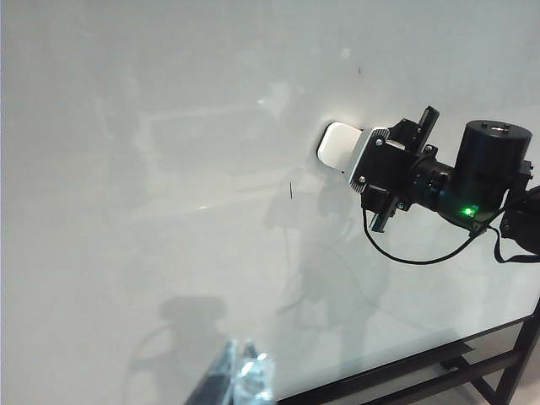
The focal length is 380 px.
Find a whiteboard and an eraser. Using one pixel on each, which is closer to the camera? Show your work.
Whiteboard: at (127, 126), depth ≈ 44.2 cm
Eraser: at (339, 144), depth ≈ 53.4 cm
Comparison: 44.2 < 53.4
Closer to the camera: whiteboard
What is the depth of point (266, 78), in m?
0.469
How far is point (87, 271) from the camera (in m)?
0.503
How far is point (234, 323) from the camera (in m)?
0.623
